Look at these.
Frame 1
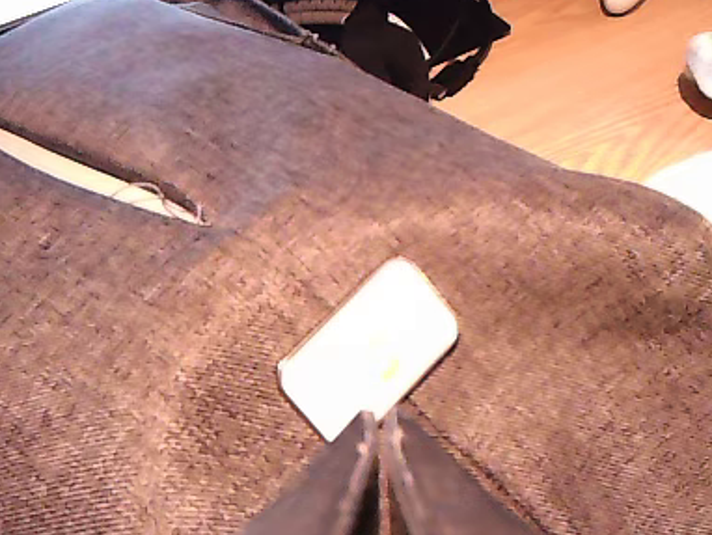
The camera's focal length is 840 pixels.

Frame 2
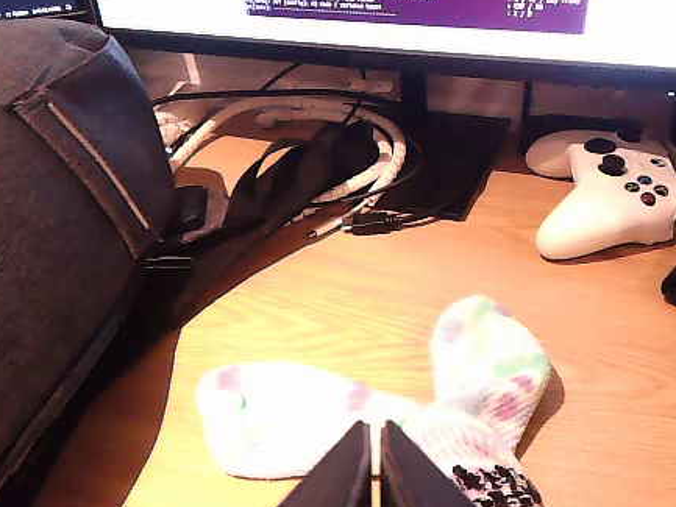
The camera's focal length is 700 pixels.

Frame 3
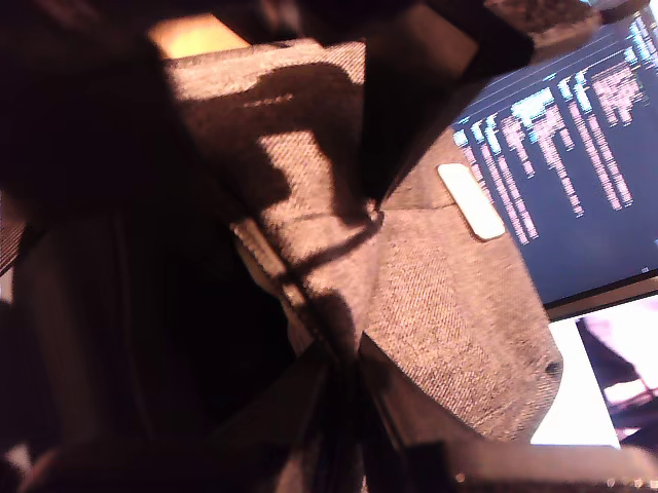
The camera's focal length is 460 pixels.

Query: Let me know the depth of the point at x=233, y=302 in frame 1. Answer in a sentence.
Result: Its depth is about 9.0 inches.
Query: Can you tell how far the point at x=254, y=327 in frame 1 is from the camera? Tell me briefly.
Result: Estimated at 8.8 inches.
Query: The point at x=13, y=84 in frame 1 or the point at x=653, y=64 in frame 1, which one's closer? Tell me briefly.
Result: Looks like the point at x=13, y=84 in frame 1.
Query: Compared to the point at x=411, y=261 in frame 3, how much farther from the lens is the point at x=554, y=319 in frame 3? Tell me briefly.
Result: Close to 15.0 inches.
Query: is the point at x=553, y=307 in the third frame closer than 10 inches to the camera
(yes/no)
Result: No.
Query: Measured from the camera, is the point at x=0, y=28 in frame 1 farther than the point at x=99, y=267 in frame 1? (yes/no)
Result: Yes.
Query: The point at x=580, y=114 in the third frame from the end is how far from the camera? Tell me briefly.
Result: 22.5 inches from the camera.
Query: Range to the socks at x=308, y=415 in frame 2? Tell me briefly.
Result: About 15.4 inches from the camera.
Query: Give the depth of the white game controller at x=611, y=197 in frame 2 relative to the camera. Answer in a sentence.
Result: The camera is 19.9 inches from the white game controller at x=611, y=197 in frame 2.
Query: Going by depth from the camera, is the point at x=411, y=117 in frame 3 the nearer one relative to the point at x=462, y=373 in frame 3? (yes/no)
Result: Yes.
